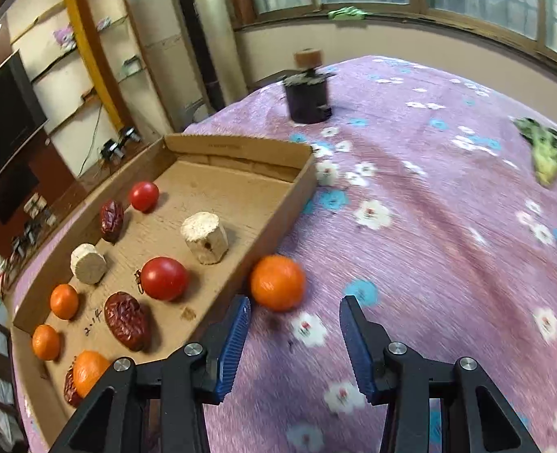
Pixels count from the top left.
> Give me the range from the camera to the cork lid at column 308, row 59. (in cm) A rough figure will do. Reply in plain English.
The camera is separated from the cork lid at column 308, row 59 by 24 centimetres.
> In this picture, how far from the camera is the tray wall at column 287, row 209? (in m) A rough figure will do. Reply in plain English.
From the viewpoint of this photo, the tray wall at column 287, row 209 is 0.16 metres away.
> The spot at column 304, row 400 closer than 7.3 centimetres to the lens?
No
